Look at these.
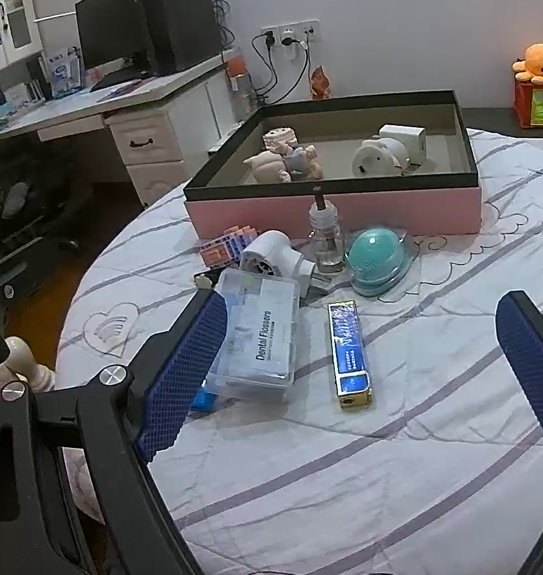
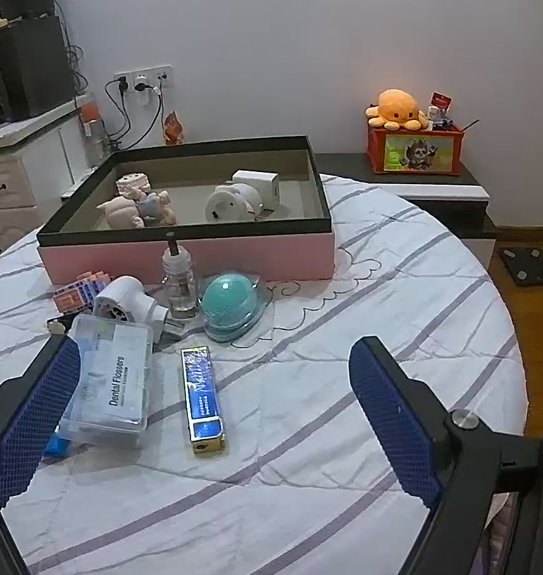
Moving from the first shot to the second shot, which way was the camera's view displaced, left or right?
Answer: right
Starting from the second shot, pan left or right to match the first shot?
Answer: left
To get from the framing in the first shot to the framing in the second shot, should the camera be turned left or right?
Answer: right
